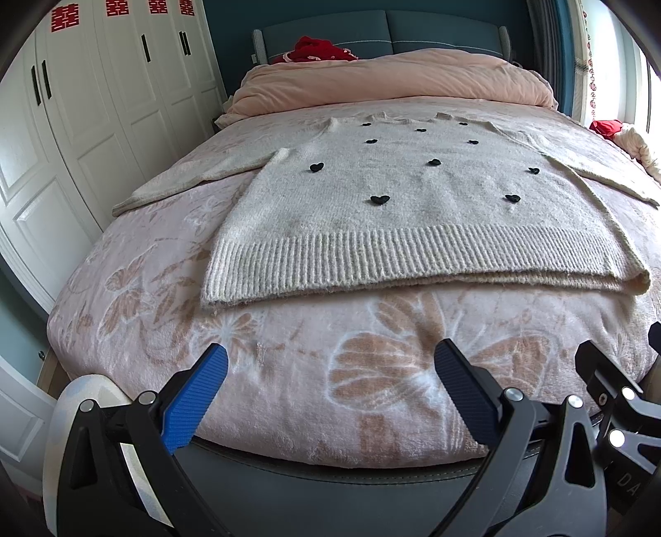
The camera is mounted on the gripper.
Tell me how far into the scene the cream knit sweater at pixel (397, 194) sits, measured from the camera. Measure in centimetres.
Roughly 27.3 cm.
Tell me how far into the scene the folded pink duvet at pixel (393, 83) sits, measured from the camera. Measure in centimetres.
Roughly 83.2 cm.
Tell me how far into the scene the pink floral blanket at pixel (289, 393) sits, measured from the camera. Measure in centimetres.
Roughly 14.5 cm.
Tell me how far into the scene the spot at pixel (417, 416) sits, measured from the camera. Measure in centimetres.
Roughly 12.1 cm.
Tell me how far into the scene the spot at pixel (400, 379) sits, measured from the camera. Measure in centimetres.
Roughly 13.9 cm.
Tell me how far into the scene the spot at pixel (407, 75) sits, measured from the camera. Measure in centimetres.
Roughly 81.9 cm.
